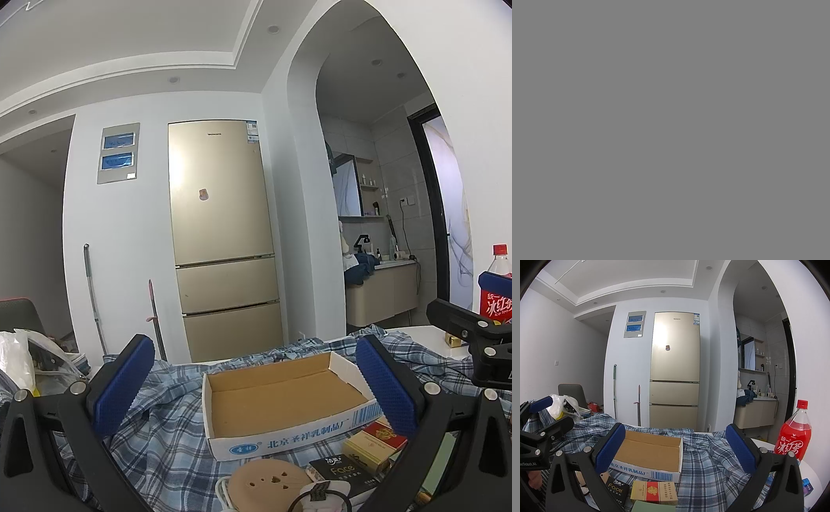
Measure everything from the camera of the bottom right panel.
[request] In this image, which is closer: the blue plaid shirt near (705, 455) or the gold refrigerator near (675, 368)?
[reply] blue plaid shirt
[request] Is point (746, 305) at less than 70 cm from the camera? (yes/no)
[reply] no
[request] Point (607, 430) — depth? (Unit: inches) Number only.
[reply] 16.1
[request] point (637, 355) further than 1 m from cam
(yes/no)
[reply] yes
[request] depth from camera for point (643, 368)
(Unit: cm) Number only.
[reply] 171.0
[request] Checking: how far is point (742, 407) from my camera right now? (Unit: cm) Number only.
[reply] 130.1
